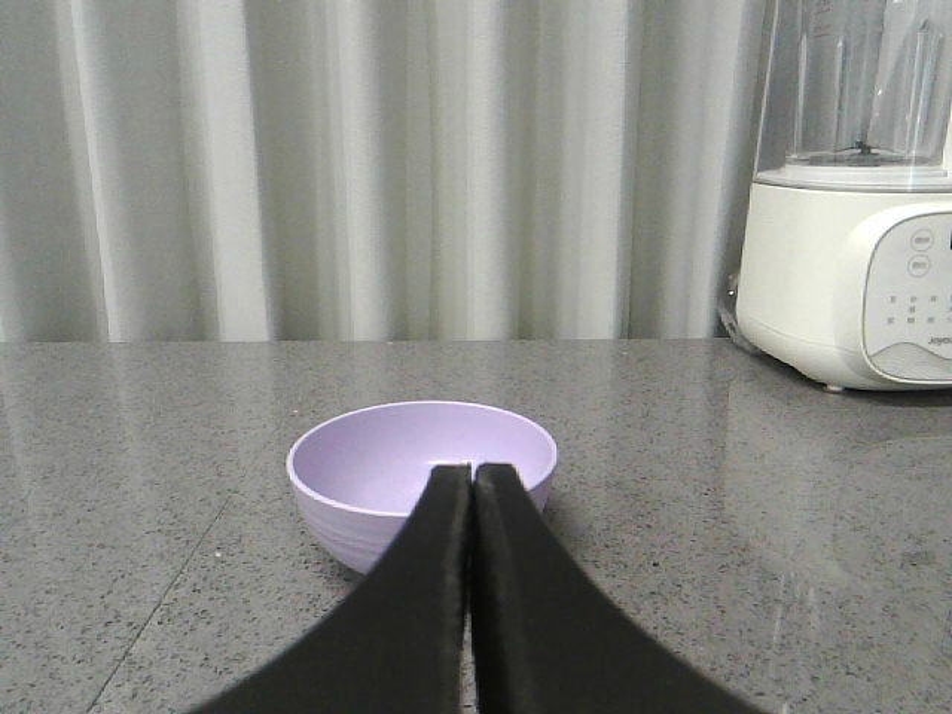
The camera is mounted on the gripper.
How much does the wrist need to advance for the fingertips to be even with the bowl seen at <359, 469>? 0.249 metres
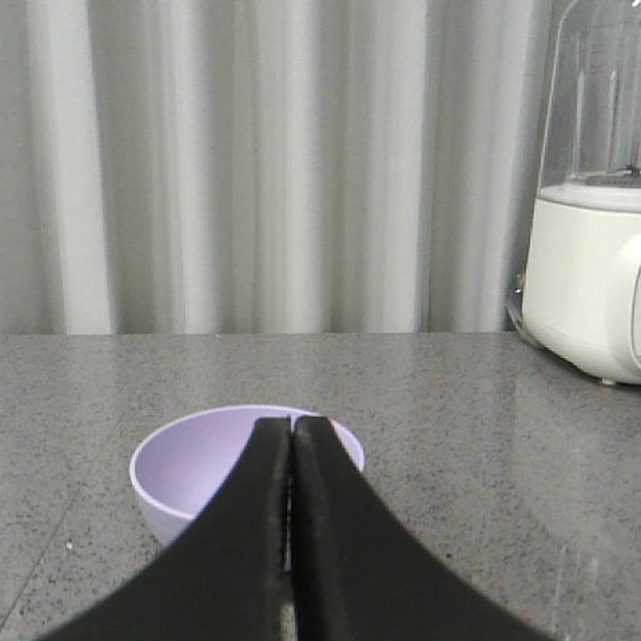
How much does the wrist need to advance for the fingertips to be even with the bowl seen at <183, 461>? 0.250 metres
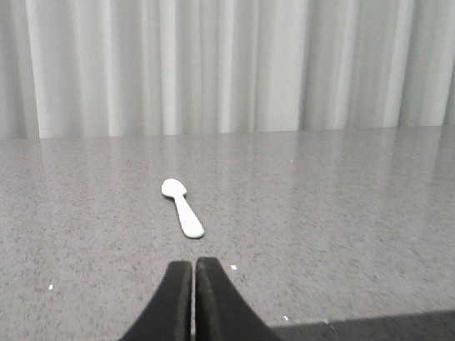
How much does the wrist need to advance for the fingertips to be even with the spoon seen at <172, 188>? 0.400 metres
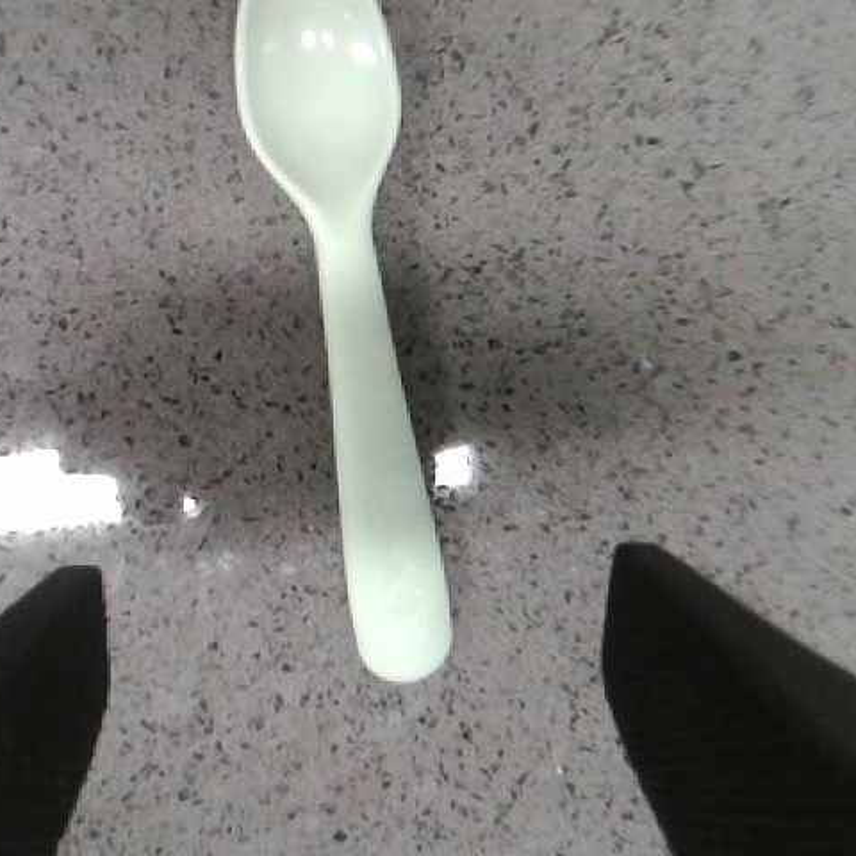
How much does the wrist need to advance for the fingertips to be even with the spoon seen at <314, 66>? 0.086 metres
